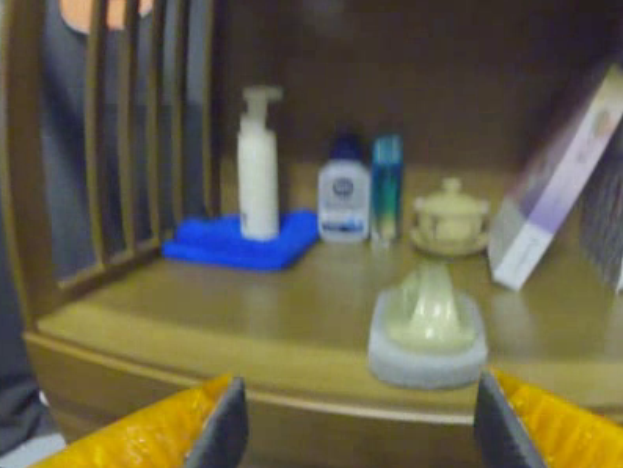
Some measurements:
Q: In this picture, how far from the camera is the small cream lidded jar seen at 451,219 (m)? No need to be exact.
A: 0.51
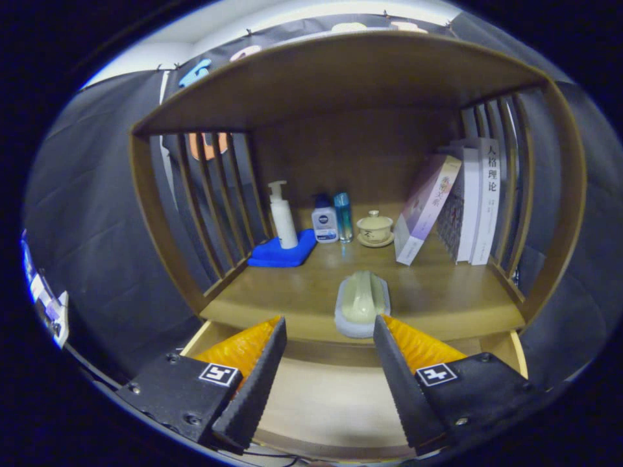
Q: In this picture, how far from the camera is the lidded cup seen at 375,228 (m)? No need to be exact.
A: 0.43
